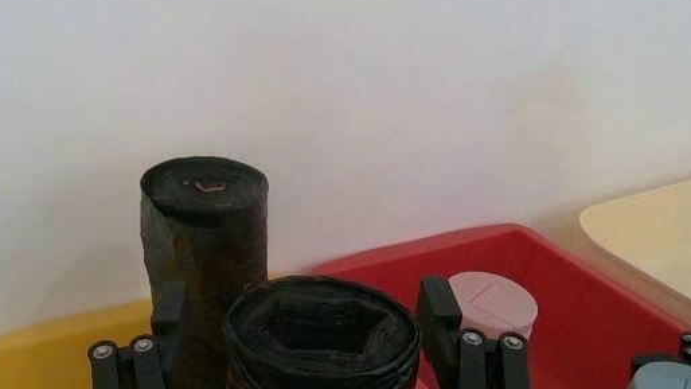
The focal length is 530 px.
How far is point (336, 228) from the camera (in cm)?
34.1
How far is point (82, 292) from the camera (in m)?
0.288
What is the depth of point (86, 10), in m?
0.224
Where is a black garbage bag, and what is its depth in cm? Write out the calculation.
Position in the image: (312, 339)
Endpoints: (229, 345), (418, 343)
Apparent span = sqrt((418 - 229)**2 + (345 - 343)**2) = 189 px
True span ~ 5.2 cm
Distance = focal length * true span / apparent span = 530 * 5.2 / 189 = 14.6 cm
